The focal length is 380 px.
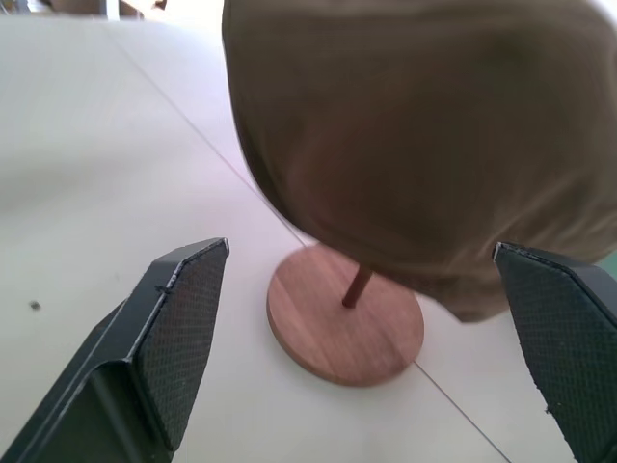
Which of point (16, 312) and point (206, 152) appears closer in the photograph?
point (16, 312)

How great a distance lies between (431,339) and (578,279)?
0.955 ft

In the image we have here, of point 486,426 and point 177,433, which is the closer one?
point 177,433

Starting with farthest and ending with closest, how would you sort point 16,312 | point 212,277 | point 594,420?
point 16,312
point 212,277
point 594,420

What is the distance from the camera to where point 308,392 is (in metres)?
0.276

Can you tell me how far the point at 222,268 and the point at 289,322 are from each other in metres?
0.212

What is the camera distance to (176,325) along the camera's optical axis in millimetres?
69

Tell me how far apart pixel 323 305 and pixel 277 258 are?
67 mm

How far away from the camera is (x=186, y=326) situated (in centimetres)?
7.4

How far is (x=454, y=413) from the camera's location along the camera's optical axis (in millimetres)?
294

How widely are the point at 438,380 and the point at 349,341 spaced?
0.081 m

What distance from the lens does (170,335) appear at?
0.067 m

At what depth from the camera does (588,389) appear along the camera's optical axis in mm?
66

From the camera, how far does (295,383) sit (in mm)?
279

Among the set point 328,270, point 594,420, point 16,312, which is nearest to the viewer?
point 594,420

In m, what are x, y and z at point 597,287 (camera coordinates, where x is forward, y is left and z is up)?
(0.068, -0.053, -0.010)

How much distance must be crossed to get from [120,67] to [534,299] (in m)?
0.619

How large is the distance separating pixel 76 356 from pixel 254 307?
0.869 ft

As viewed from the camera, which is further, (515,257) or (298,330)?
(298,330)

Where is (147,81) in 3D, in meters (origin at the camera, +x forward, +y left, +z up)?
(0.540, 0.225, 0.211)

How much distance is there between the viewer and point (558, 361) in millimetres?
74

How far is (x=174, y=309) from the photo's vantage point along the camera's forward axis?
6.9cm

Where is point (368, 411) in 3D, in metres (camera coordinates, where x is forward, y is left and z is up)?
(0.278, -0.046, -0.133)
